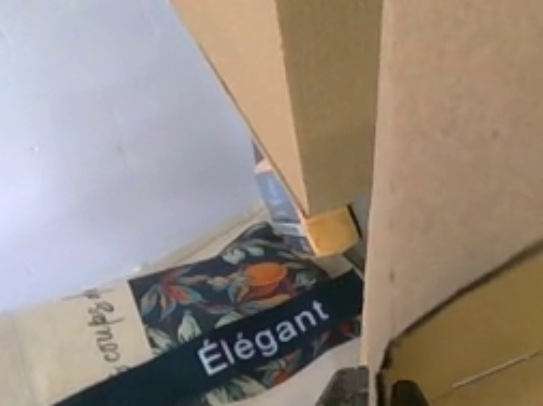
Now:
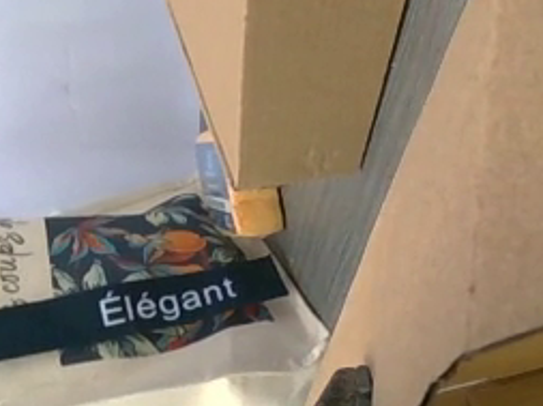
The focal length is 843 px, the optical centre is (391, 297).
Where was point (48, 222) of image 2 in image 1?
[132, 284]
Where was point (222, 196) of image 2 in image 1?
[292, 221]
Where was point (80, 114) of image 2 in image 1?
[139, 170]
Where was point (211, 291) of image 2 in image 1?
[303, 317]
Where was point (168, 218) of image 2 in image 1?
[245, 253]
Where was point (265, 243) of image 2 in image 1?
[345, 258]
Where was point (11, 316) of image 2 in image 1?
[119, 384]
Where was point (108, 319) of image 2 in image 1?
[210, 367]
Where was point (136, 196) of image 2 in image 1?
[209, 237]
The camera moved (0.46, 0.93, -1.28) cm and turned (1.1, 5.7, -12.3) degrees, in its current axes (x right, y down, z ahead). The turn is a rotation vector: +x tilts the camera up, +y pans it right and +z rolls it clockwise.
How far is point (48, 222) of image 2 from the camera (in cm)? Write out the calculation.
In image 1: (132, 284)
Lens distortion: small
With the camera's turn undone = (132, 284) rotated by (-1.1, -5.7, 12.3) degrees = (45, 234)
Shift in y = 234 - 222 = 12 px
Pixels from centre = 234 - 297 = -63 px
Depth = (focal length × move down - pixels from centre × move ahead) / shift = (843 × 0.93 - (-63) × (-1.28)) / 12 = (783.99 - 80.64) / 12 = 703.35 / 12 = 58.6 cm
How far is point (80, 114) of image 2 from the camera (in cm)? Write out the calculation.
In image 1: (139, 170)
Lens distortion: small
With the camera's turn undone = (139, 170) rotated by (-1.1, -5.7, 12.3) degrees = (79, 121)
Shift in y = 121 - 114 = 7 px, too small to triangulate
Estimated depth ≈ 76.2 cm
